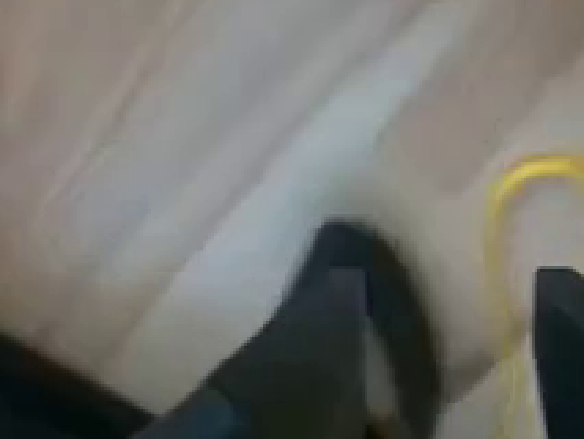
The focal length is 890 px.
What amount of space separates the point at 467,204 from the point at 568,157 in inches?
0.74

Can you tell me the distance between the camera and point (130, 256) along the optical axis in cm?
17.0

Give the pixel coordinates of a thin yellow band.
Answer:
(560, 248)

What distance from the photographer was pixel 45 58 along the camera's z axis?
0.149 meters

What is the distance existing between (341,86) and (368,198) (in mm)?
22

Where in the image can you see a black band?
(404, 374)

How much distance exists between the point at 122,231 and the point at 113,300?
18mm

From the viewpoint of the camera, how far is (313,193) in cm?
15.2

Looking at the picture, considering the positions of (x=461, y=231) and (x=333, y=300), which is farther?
(x=461, y=231)

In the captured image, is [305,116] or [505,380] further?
[505,380]

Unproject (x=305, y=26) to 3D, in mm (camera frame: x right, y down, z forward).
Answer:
(2, -30, 134)

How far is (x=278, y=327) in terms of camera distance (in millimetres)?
88

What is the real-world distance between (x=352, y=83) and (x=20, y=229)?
0.240 feet

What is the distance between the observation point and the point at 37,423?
0.188 meters

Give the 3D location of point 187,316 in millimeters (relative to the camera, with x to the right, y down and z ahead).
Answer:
(-20, 19, 177)

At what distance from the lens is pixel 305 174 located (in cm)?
15.0

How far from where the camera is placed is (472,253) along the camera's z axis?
0.152 metres

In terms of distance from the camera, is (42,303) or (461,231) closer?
(461,231)

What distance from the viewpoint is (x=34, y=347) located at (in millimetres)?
192
